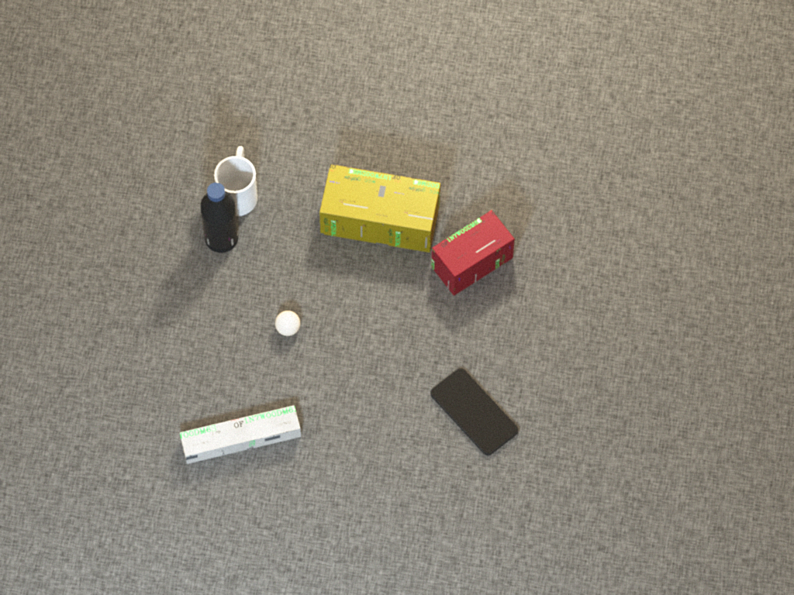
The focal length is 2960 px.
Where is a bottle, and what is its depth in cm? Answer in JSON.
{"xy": [219, 219], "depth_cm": 503.8}
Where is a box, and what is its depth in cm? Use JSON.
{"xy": [380, 208], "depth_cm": 509.7}
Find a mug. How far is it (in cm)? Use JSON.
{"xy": [238, 181], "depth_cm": 520.9}
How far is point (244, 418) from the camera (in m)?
4.986
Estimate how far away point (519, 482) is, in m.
4.980
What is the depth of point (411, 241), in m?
5.129
